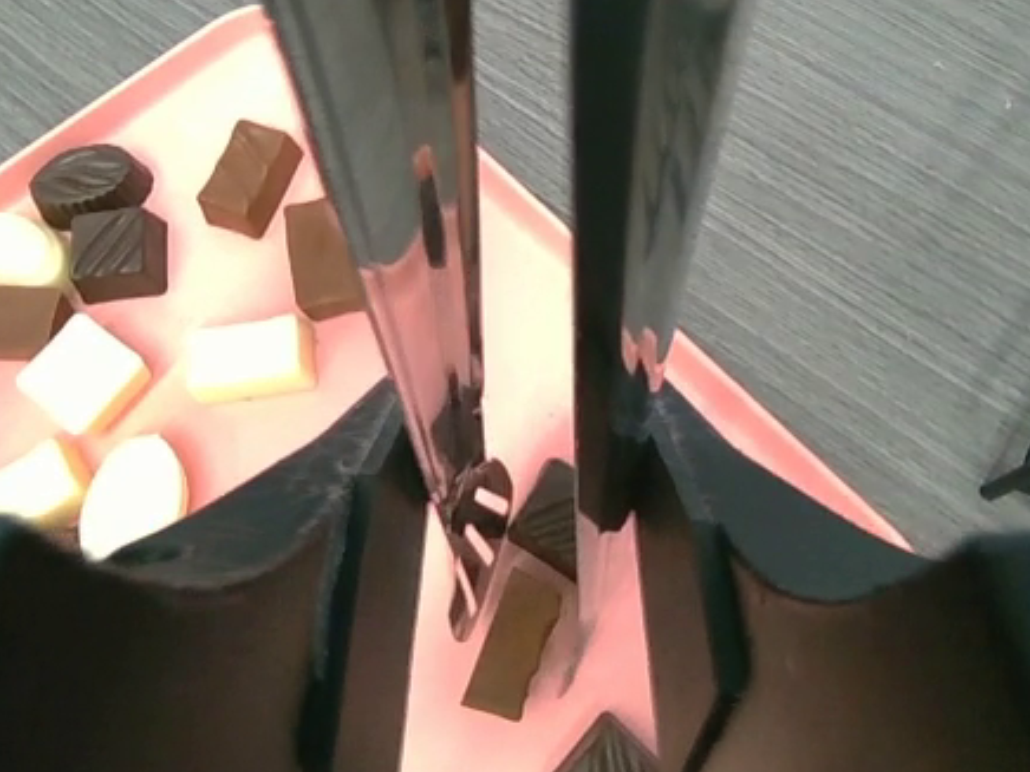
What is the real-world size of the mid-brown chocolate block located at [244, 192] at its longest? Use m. Roughly 0.036 m.
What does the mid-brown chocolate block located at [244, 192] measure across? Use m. Roughly 0.023 m.
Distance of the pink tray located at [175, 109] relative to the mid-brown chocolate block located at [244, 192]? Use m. Roughly 0.054 m.
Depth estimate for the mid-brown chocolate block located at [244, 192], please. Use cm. Roughly 29.2 cm.
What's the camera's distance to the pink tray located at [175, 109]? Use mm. Roughly 320 mm.
